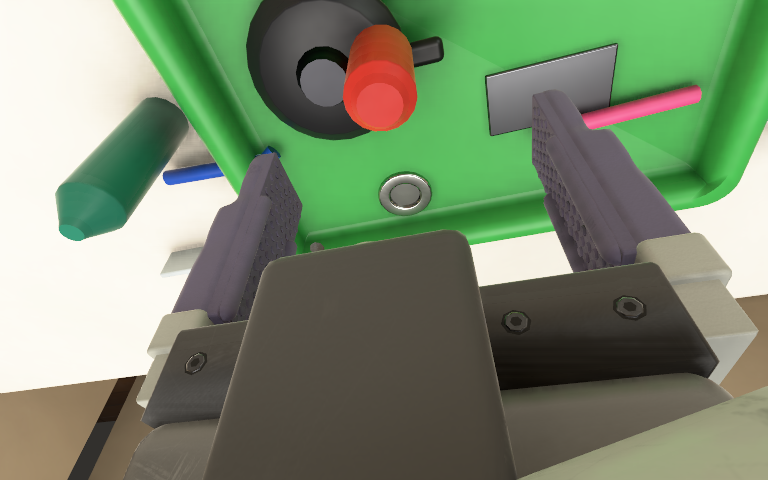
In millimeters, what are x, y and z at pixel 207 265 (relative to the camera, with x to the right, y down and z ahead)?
(-50, 7, 114)

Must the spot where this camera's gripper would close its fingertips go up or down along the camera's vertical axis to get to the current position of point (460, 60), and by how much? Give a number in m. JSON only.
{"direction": "up", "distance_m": 0.080}

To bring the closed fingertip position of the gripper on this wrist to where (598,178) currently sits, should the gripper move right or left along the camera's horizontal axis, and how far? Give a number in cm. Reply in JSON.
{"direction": "right", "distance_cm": 4.6}

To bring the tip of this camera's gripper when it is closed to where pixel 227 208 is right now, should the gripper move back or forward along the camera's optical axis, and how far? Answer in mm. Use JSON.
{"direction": "back", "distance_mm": 22}

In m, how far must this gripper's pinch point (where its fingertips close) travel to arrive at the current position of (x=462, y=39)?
0.131

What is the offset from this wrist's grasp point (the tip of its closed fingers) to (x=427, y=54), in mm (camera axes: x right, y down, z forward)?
(17, -72, 71)

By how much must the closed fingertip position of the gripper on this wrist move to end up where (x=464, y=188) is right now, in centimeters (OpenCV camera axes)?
(5.7, -0.9, 16.7)

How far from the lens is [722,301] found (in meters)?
0.072

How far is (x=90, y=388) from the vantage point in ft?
5.011

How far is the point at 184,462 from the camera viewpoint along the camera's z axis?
6.4 cm

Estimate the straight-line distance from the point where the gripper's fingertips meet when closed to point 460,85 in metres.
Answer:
0.134

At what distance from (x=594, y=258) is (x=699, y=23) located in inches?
9.11

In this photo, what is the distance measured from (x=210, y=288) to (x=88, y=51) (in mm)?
251

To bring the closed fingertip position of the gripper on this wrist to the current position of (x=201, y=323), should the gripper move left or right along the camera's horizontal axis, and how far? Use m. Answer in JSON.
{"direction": "left", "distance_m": 0.053}

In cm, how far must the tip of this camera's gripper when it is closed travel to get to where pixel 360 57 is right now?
6.5

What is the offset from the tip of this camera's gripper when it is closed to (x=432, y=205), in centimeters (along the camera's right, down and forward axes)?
(3.3, 0.4, 17.9)

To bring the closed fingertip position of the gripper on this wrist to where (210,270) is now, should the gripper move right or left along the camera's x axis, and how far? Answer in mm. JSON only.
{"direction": "left", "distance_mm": 56}

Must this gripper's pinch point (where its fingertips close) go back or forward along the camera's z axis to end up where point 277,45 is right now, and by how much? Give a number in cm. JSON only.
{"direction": "forward", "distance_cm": 7.1}

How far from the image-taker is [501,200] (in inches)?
12.91
